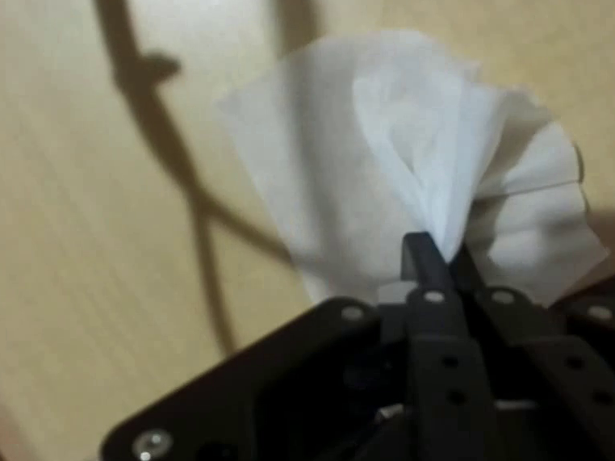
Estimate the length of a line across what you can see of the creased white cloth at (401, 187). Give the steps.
Real size: about 8.2 cm
Edge pixels: (287, 245), (549, 113)
Size in the image = sqrt((549 - 287)^2 + (245 - 113)^2) = 293 px
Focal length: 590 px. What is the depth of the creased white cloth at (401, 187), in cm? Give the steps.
Depth = focal length * real size / size in the image = 590 * 8.2 / 293 = 16.5 cm
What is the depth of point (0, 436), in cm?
21.3
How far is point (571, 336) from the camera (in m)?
0.116
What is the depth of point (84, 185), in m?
0.186
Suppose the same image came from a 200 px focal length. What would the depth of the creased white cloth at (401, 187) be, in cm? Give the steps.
Depth = focal length * real size / size in the image = 200 * 8.2 / 293 = 5.6 cm
